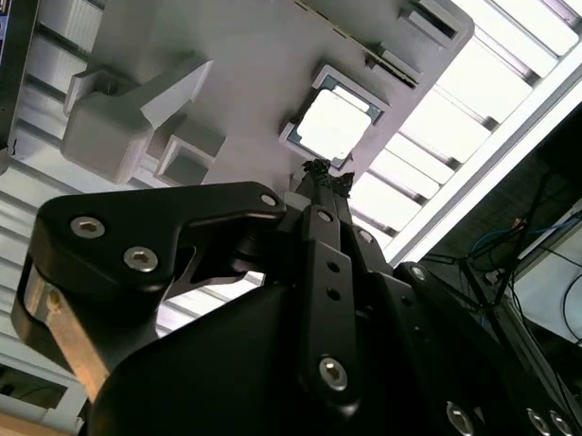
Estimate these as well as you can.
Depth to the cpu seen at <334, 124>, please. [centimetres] 26.8 cm.
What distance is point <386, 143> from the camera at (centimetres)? About 29.1 cm.
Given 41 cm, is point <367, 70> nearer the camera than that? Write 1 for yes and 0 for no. 1
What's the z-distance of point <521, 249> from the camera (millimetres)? Roughly 1091 mm from the viewpoint.
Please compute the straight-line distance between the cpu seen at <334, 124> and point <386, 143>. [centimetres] Approximately 4.9 cm.
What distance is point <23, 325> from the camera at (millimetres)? Depth: 85 mm.
